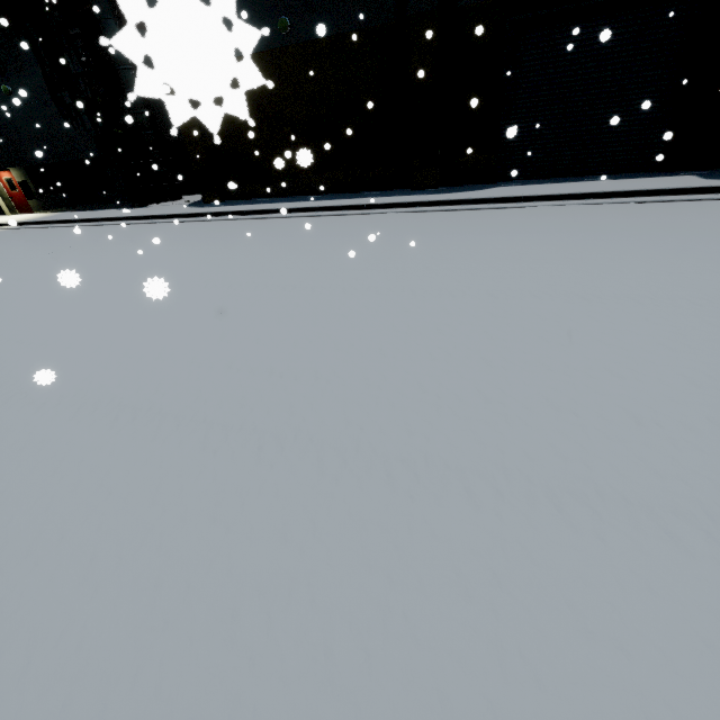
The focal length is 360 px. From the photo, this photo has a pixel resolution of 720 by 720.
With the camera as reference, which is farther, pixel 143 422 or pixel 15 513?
pixel 143 422

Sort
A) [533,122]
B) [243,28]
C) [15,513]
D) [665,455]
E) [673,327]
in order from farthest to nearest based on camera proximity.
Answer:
[533,122] → [673,327] → [15,513] → [665,455] → [243,28]

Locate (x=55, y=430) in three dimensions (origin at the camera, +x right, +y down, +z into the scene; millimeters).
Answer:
(-3394, 784, 4016)

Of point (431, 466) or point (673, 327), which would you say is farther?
point (673, 327)

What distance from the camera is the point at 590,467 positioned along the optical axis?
287 cm

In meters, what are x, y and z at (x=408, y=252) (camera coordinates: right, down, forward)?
(1.10, -2.42, 8.12)

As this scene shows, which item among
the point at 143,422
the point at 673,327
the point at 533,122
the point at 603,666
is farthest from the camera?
the point at 533,122

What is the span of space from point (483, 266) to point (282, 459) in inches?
215

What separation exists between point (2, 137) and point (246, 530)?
91.3 feet

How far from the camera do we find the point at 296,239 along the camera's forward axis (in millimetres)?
10344

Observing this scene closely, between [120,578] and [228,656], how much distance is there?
3.39ft

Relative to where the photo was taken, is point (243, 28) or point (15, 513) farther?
point (15, 513)

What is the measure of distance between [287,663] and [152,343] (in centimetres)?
495

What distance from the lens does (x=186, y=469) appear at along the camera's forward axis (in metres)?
3.32

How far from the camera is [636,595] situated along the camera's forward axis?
6.92 ft

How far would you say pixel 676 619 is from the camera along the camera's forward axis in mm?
1997

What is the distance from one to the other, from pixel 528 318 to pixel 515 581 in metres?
3.64

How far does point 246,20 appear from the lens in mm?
13008

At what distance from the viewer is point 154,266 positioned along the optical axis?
950cm

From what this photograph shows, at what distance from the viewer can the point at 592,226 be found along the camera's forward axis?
8.33 meters

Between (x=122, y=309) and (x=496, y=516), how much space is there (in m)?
7.43

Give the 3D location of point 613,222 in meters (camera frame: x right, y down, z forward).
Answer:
(5.95, -3.23, 8.44)

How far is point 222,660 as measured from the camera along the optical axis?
2.06 meters
